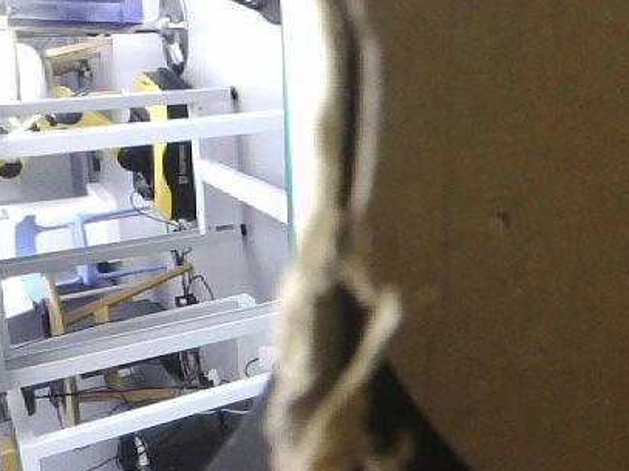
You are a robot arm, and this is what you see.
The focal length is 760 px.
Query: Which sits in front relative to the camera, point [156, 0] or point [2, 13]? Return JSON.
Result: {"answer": "point [2, 13]"}
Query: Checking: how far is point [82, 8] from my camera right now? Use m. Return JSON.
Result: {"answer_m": 1.89}
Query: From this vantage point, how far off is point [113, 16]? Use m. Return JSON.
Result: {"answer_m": 1.92}
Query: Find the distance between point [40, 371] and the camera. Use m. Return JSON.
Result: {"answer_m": 1.93}
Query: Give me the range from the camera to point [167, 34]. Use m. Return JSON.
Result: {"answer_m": 3.13}
